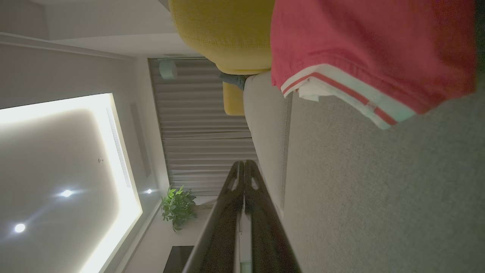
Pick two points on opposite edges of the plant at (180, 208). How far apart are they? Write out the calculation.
Physical size: about 57.0 cm
Endpoints: (162, 210), (193, 208)
Size in pixels = sqrt((193 - 162)^2 + (210 - 208)^2) = 31 px
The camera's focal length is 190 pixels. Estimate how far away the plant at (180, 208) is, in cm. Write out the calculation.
Distance from the camera = focal length * physical size / size in pixels = 190 * 57.0 / 31 = 349.4 cm
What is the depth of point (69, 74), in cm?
203.3
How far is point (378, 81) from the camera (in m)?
0.101
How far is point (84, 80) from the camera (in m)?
2.246
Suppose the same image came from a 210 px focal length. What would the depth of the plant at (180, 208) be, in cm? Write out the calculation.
Distance from the camera = focal length * physical size / size in pixels = 210 * 57.0 / 31 = 386.1 cm
